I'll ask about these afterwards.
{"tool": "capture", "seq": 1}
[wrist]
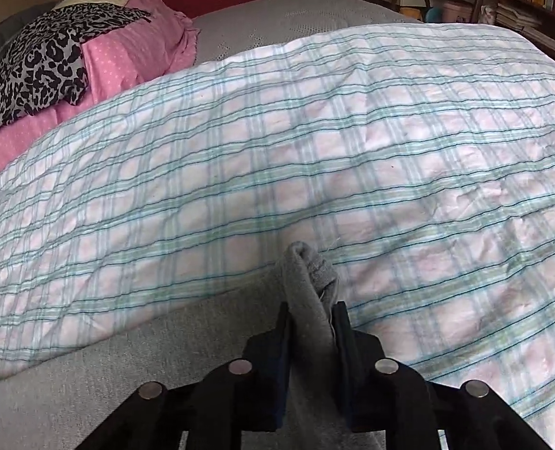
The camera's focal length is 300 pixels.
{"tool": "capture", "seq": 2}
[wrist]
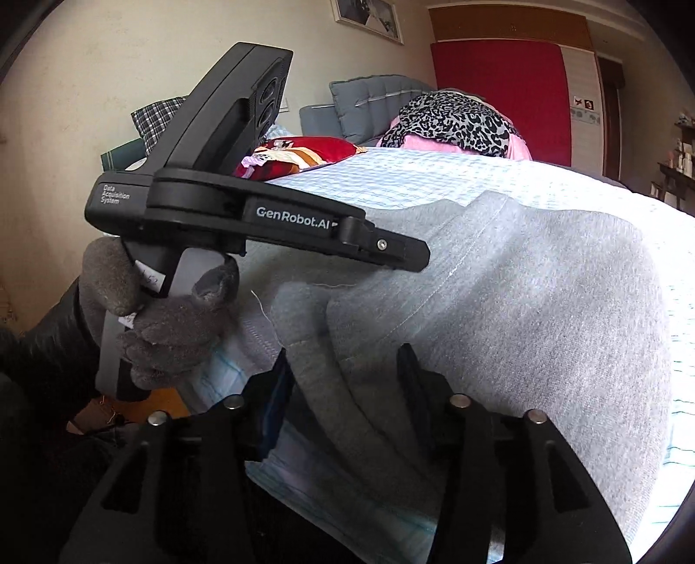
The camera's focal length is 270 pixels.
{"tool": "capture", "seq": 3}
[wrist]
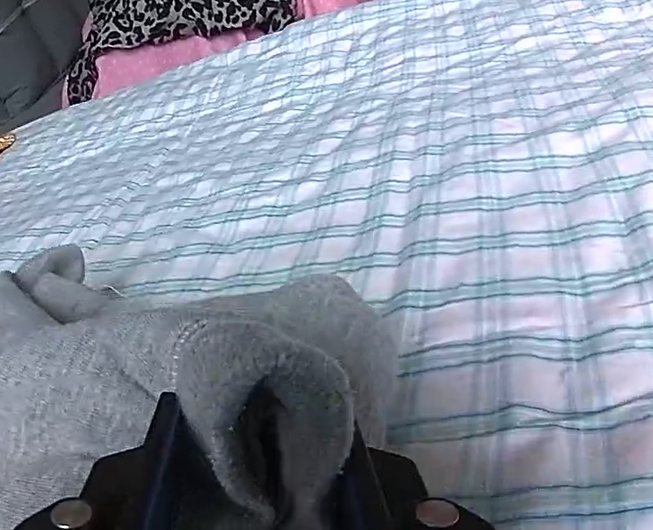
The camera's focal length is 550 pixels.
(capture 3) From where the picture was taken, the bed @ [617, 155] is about 26.5cm away.
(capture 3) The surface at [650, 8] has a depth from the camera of 41.9cm.
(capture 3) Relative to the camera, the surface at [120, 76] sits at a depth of 110.6cm.
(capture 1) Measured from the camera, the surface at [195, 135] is 22.8cm away.
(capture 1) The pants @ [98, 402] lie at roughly 11.7cm from the camera.
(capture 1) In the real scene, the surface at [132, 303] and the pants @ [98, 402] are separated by 6.4cm, point to point.
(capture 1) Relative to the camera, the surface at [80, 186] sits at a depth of 23.8cm.
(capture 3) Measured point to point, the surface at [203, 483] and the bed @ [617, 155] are 26.9cm apart.
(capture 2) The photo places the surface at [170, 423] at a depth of 6.2cm.
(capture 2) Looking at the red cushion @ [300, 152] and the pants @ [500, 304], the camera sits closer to the pants.
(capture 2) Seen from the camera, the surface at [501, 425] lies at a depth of 6.6cm.
